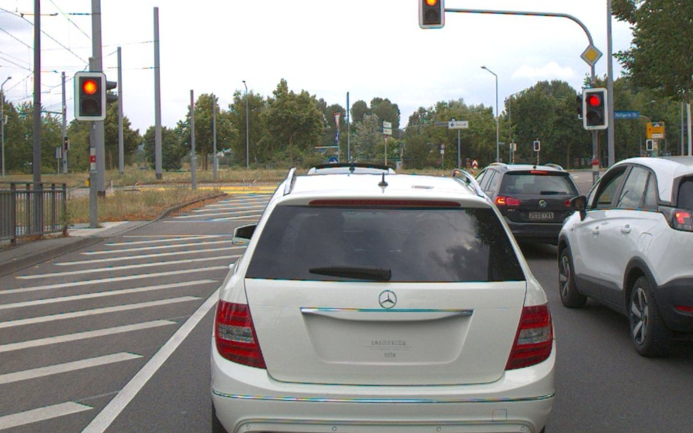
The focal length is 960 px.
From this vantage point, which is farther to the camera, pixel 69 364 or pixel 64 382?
pixel 69 364

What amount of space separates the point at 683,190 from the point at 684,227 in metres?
0.32

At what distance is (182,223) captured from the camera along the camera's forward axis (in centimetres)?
2261

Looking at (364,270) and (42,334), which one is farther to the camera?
(42,334)

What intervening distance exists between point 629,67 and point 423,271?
3285cm

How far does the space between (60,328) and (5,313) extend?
1146 millimetres

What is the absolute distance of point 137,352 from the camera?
7892mm

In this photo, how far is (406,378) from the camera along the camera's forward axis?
4.29m

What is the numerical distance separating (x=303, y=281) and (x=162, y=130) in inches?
1855

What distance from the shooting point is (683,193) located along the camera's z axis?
748cm

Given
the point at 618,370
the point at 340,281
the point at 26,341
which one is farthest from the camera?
the point at 26,341

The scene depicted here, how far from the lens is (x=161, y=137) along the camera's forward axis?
5025 centimetres

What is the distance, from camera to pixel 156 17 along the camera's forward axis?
1966 inches

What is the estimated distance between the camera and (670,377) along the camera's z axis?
7.04 m

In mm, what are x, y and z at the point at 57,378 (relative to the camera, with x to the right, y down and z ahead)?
(-2001, 1069, 6803)

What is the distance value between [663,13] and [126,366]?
41.5 feet

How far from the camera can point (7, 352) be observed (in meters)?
7.81

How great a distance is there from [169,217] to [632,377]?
60.4 feet

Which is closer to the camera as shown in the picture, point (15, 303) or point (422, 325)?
point (422, 325)

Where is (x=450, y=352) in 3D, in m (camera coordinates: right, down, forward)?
(0.46, 0.57, 4.28)

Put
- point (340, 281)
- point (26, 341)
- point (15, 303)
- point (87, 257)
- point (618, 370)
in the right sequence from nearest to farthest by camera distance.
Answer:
point (340, 281)
point (618, 370)
point (26, 341)
point (15, 303)
point (87, 257)

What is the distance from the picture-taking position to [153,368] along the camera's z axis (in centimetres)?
721

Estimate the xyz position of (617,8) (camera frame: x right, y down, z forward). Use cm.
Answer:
(934, -681, 3269)
